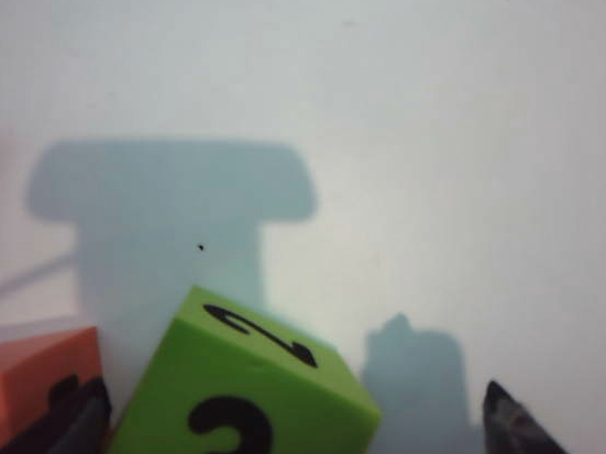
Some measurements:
Would a right-to-left scan of this photo reach the orange block located at <36, 374> before the green block located at <245, 396>? -> No.
Is a left pan the correct fix for the orange block located at <36, 374> being off-centre? -> Yes.
